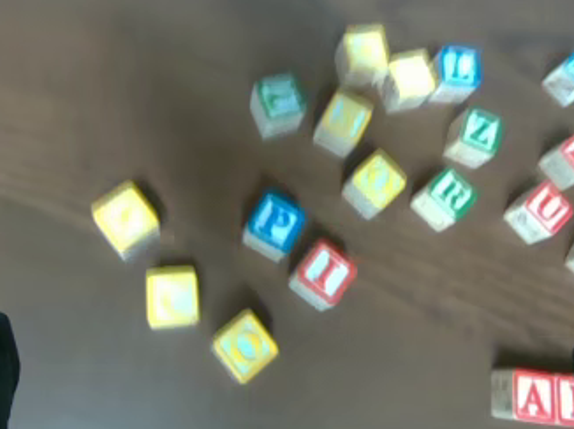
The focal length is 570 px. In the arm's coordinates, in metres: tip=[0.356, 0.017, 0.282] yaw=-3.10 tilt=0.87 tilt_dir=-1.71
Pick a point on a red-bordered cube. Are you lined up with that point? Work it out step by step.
Red-bordered cube: pixel (324, 275)
Going straight down, the gripper lands at: (189, 373)
Error right in the picture ≈ 0.081 m
Error up in the picture ≈ 0.060 m
Picture right, in the arm's axes = (cos(yaw), sin(yaw)) = (cos(-3.10), sin(-3.10)) = (-0.999, -0.042)
Picture up, in the arm's axes = (-sin(yaw), cos(yaw)) = (0.042, -0.999)
Move = error right × picture right + error up × picture up = 0.081 × (-0.999, -0.042) + 0.060 × (0.042, -0.999) = (-0.078, -0.063) m
Target = tip + move = (0.356, 0.017) + (-0.078, -0.063) = (0.278, -0.046) m
Length of the move = √((-0.078)² + (-0.063)²) = 0.100 m
Lined up (within 0.02 m)? 0.100 ≥ 0.02, so no
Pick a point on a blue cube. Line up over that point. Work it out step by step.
Blue cube: pixel (277, 222)
Going straight down, the gripper lands at: (189, 373)
Error right in the picture ≈ 0.049 m
Error up in the picture ≈ 0.092 m
Picture right, in the arm's axes = (cos(yaw), sin(yaw)) = (cos(-3.10), sin(-3.10)) = (-0.999, -0.042)
Picture up, in the arm's axes = (-sin(yaw), cos(yaw)) = (0.042, -0.999)
Move = error right × picture right + error up × picture up = 0.049 × (-0.999, -0.042) + 0.092 × (0.042, -0.999) = (-0.045, -0.094) m
Target = tip + move = (0.356, 0.017) + (-0.045, -0.094) = (0.311, -0.077) m
Length of the move = √((-0.045)² + (-0.094)²) = 0.104 m
Lined up to begin with (within 0.02 m)? 0.104 ≥ 0.02, so no
